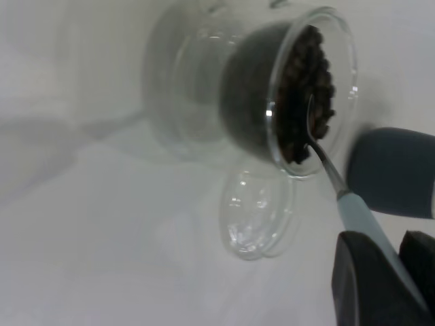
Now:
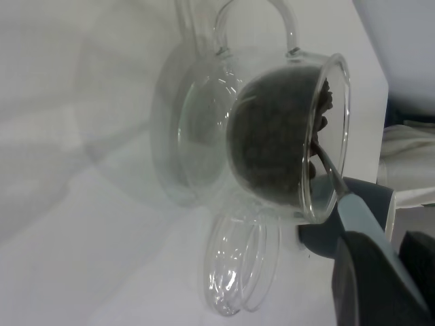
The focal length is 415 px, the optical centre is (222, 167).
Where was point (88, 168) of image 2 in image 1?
[79, 131]
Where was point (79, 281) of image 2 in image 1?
[81, 227]
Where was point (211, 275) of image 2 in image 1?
[230, 226]
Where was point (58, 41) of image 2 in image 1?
[35, 22]
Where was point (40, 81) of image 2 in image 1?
[21, 58]
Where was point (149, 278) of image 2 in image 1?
[157, 226]
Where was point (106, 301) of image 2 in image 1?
[111, 244]
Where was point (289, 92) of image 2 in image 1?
[260, 51]
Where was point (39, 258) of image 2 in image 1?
[38, 207]
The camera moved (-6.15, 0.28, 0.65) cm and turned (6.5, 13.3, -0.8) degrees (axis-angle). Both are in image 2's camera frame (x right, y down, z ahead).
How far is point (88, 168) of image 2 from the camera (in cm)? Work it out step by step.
In image 1: (79, 131)
Lens distortion: small
With the camera's turn undone = (79, 131) rotated by (-6.5, -13.3, 0.8) degrees = (-39, 174)
Disparity in x = -39 − 88 = -127 px
Pixels from centre = -39 − 222 = -261 px
Depth = (focal length × move right − pixels from centre × move ahead) / disparity = (415 × (-6.15) − (-261) × 0.65) / (-127) = (-2552.25 − (-169.65)) / (-127) = -2382.6 / (-127) = 18.8 cm
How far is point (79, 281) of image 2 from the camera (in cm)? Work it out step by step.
In image 1: (81, 227)
Lens distortion: small
With the camera's turn undone = (81, 227) rotated by (-6.5, -13.3, 0.8) degrees = (-45, 284)
Disparity in x = -45 − 79 = -124 px
Pixels from centre = -45 − 222 = -267 px
Depth = (focal length × move right − pixels from centre × move ahead) / disparity = (415 × (-6.15) − (-267) × 0.65) / (-124) = (-2552.25 − (-173.55)) / (-124) = -2378.7 / (-124) = 19.2 cm
